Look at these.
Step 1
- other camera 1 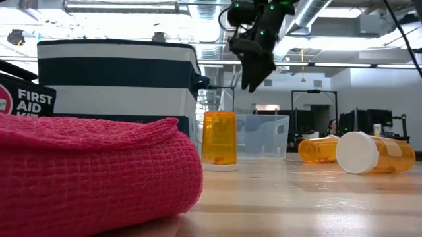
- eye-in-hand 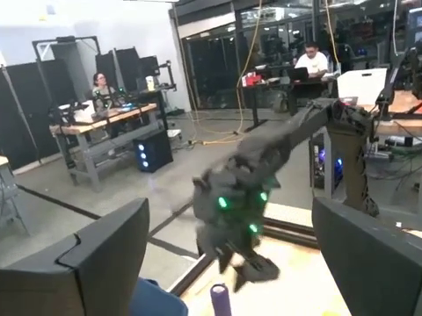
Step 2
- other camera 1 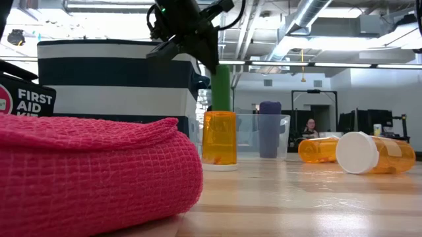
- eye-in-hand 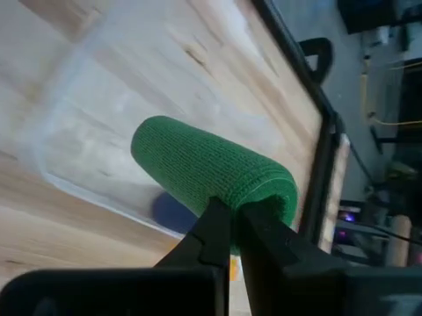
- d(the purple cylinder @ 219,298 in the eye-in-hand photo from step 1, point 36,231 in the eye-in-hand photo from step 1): 290 centimeters.
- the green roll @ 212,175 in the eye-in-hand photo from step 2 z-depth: 12 centimeters.
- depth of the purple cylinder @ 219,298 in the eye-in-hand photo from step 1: 60 centimeters.
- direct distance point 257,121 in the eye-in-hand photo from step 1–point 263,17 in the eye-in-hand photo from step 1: 175 centimeters.
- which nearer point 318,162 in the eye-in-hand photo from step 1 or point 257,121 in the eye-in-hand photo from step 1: Point 318,162 in the eye-in-hand photo from step 1.
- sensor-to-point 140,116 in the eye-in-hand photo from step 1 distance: 398 centimeters.
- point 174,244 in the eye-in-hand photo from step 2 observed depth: 32 centimeters.
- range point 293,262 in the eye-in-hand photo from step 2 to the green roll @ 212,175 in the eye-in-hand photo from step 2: 6 centimeters.
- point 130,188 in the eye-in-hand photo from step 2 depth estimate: 27 centimeters.
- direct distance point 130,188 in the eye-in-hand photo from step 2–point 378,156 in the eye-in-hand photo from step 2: 500 centimeters.
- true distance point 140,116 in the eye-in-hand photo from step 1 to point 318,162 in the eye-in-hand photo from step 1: 245 centimeters.
